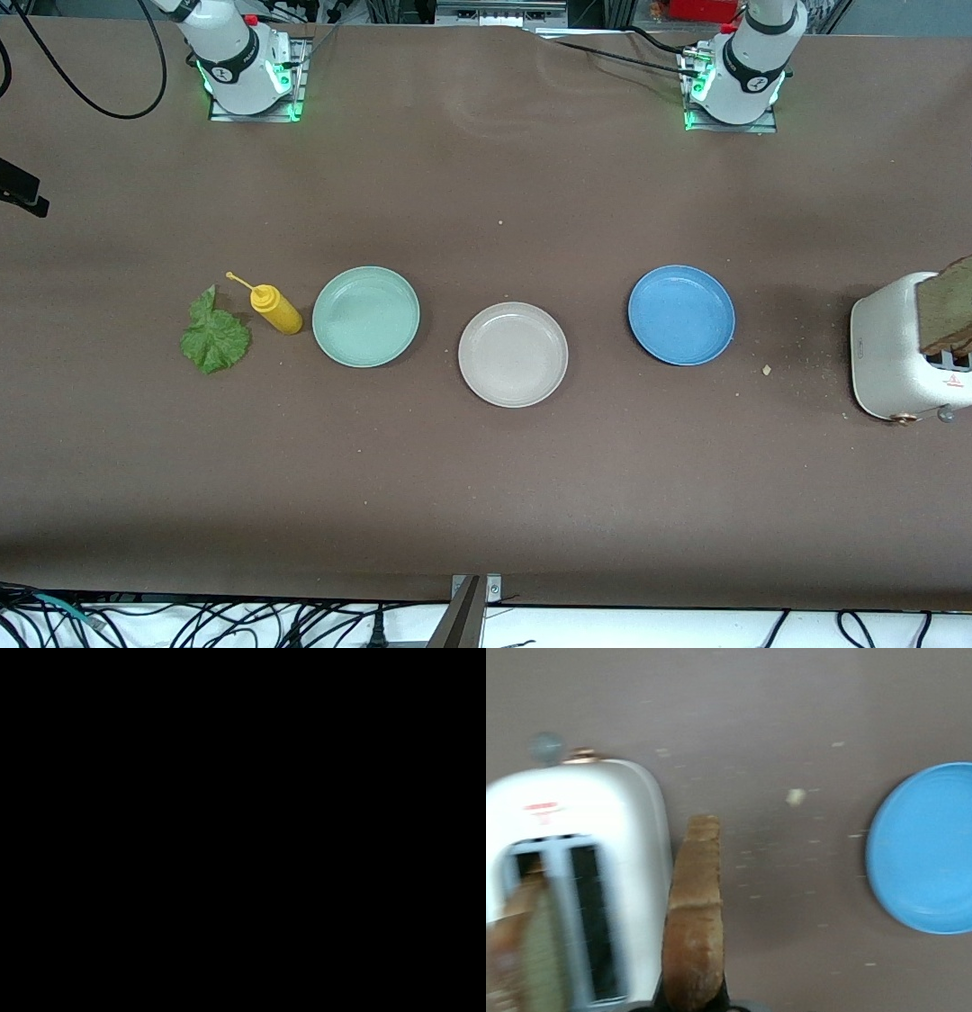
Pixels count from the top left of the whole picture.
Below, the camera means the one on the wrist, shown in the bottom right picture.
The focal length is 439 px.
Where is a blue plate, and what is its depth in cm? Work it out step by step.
Pixel: (953, 846)
Opposite edges: (954, 763), (954, 933)
Size in pixels = 933 - 763 = 170 px
True size ≈ 19.7 cm
Distance = focal length × true size / size in pixels = 439 × 19.7 / 170 = 50.9 cm
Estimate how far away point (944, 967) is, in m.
0.534
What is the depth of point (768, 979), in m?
0.523
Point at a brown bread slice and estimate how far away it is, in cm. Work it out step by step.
Pixel: (695, 909)
Opposite edges: (667, 914), (721, 914)
Size in pixels = 721 - 667 = 54 px
True size ≈ 1.6 cm
Distance = focal length × true size / size in pixels = 439 × 1.6 / 54 = 13.0 cm
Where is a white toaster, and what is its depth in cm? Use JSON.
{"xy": [628, 835], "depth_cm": 33.3}
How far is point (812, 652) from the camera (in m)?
0.473
